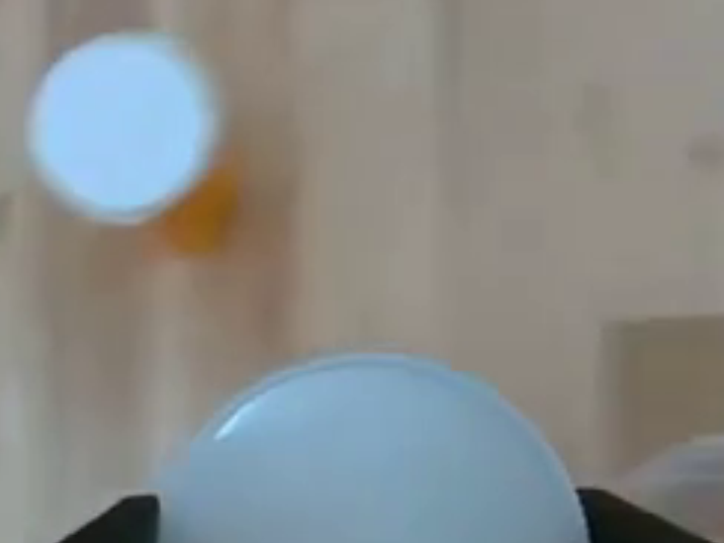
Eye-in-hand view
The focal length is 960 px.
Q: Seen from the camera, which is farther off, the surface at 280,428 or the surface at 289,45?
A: The surface at 289,45
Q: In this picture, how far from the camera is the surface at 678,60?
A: 30.2 cm
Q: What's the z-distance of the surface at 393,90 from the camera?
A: 30.1 cm
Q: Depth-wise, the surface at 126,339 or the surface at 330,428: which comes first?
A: The surface at 330,428
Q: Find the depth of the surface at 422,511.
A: 9.6 cm
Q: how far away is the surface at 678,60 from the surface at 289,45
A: 11.6 cm
